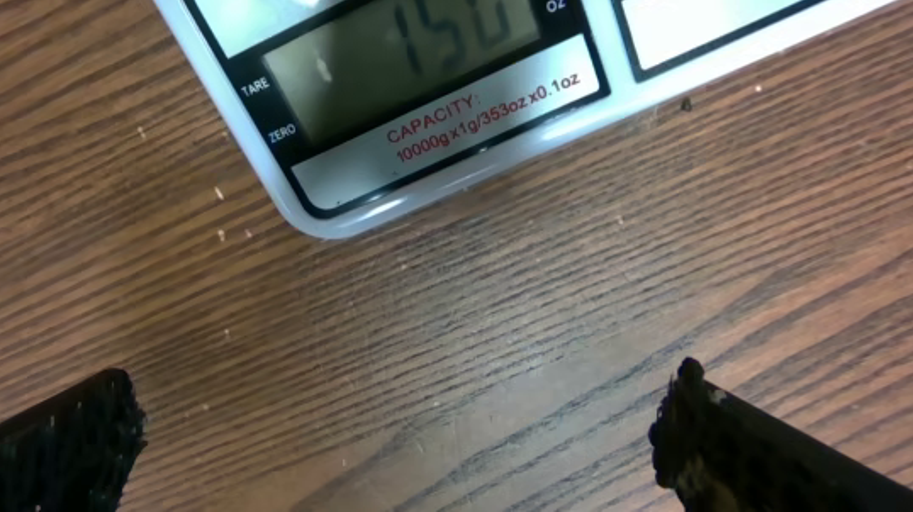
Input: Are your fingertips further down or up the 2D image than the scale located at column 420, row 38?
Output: down
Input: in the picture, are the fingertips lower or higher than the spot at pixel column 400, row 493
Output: higher
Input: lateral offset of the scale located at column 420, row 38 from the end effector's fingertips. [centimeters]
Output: right 0.3cm
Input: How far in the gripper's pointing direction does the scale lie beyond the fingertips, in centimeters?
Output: around 4.1cm
